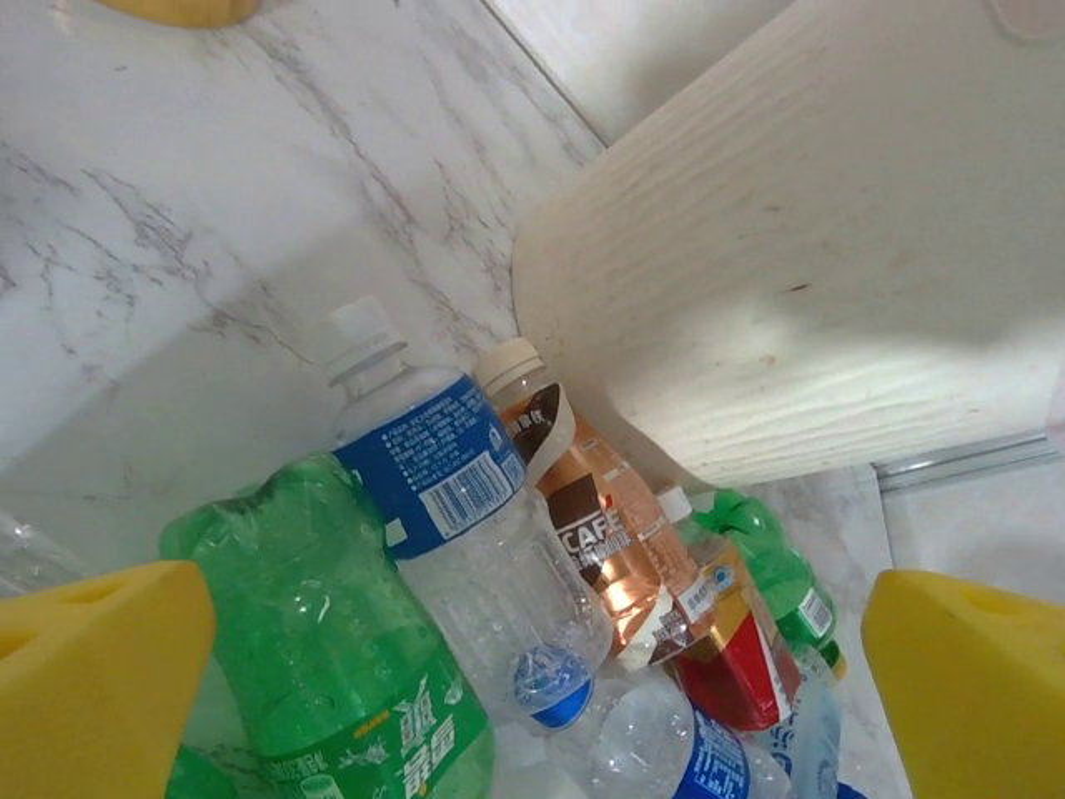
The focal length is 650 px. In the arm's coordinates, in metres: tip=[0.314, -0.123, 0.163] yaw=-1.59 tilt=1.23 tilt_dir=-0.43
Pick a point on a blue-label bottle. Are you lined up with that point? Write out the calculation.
Blue-label bottle: at (450, 500)
Going straight down, the gripper lands at: (140, 675)
Gap right in the image ~ 0.061 m
Gap up in the image ~ 0.057 m
Image right, in the arm's axes = (cos(yaw), sin(yaw)) = (cos(-1.59), sin(-1.59)) = (-0.019, -1.000)
Image up, in the arm's axes = (-sin(yaw), cos(yaw)) = (1.000, -0.019)
Move = gap right * image right + gap up * image up = 0.061 * (-0.019, -1.000) + 0.057 * (1.000, -0.019) = (0.056, -0.062) m
Goal = tip + move = (0.314, -0.123) + (0.056, -0.062) = (0.370, -0.185) m
Distance to move = sqrt(0.056**2 + (-0.062)**2) = 0.084 m
Lined up (within 0.02 m)? 0.084 >= 0.02, so no
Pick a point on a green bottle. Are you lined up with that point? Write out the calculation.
Green bottle: at (333, 666)
Going straight down, the gripper lands at: (140, 675)
Gap right in the image ~ 0.029 m
Gap up in the image ~ 0.002 m
Image right, in the arm's axes = (cos(yaw), sin(yaw)) = (cos(-1.59), sin(-1.59)) = (-0.019, -1.000)
Image up, in the arm's axes = (-sin(yaw), cos(yaw)) = (1.000, -0.019)
Move = gap right * image right + gap up * image up = 0.029 * (-0.019, -1.000) + 0.002 * (1.000, -0.019) = (0.001, -0.029) m
Goal = tip + move = (0.314, -0.123) + (0.001, -0.029) = (0.315, -0.152) m
Distance to move = sqrt(0.001**2 + (-0.029)**2) = 0.029 m
Lined up (within 0.02 m)? 0.029 >= 0.02, so no
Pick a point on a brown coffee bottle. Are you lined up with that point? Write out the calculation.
Brown coffee bottle: at (591, 533)
Going straight down, the gripper lands at: (140, 675)
Gap right in the image ~ 0.157 m
Gap up in the image ~ 0.072 m
Image right, in the arm's axes = (cos(yaw), sin(yaw)) = (cos(-1.59), sin(-1.59)) = (-0.019, -1.000)
Image up, in the arm's axes = (-sin(yaw), cos(yaw)) = (1.000, -0.019)
Move = gap right * image right + gap up * image up = 0.157 * (-0.019, -1.000) + 0.072 * (1.000, -0.019) = (0.069, -0.158) m
Goal = tip + move = (0.314, -0.123) + (0.069, -0.158) = (0.383, -0.281) m
Distance to move = sqrt(0.069**2 + (-0.158)**2) = 0.172 m
Lined up (within 0.02 m)? 0.172 >= 0.02, so no
